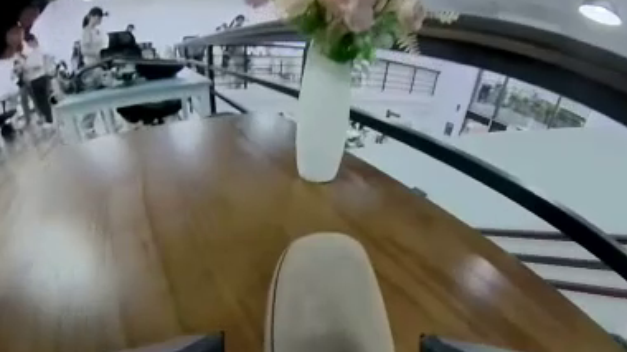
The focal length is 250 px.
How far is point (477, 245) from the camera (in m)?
0.294
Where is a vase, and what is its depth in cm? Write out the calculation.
Location: (324, 118)
Edges: (297, 111), (348, 114)
Apparent size = √((348 - 297)² + (114 - 111)²) = 51 px
Actual size ≈ 7.1 cm
Depth = focal length · actual size / apparent size = 250 · 7.1 / 51 = 34.8 cm
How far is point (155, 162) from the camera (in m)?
0.392
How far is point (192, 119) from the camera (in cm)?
60.8
